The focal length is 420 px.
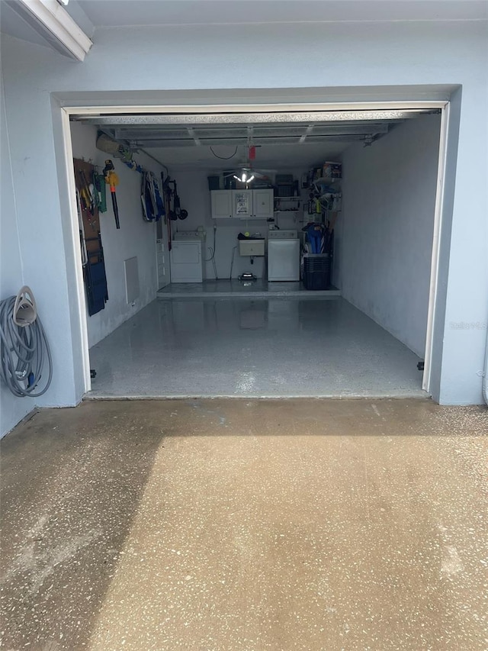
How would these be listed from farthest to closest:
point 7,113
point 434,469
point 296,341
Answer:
point 296,341
point 7,113
point 434,469

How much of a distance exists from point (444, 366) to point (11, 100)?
3.46 meters

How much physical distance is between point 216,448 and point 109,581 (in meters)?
1.01

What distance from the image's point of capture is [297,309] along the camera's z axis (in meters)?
6.66

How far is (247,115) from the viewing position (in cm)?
313

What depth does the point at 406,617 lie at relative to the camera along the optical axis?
4.70 ft

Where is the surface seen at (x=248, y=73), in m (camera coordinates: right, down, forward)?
(0.03, -1.60, 2.66)

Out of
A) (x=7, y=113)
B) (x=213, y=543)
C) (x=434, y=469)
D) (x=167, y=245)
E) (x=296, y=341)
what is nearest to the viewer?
(x=213, y=543)

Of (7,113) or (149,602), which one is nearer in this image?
(149,602)

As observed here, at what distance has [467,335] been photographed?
298 cm

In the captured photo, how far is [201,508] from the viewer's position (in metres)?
2.00

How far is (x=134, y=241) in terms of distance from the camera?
628cm

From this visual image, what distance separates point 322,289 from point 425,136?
424 cm

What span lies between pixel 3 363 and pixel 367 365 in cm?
293

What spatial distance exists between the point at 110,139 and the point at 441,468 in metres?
4.73

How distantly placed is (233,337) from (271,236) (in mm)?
4413

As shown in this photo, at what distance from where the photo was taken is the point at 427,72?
105 inches

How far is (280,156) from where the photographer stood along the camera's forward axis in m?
7.25

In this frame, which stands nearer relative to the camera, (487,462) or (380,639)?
(380,639)

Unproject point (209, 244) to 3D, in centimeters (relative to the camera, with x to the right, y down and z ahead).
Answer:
(-80, -187, 968)

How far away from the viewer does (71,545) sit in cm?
179

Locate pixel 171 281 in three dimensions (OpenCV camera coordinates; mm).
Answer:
(-1571, -947, 9117)
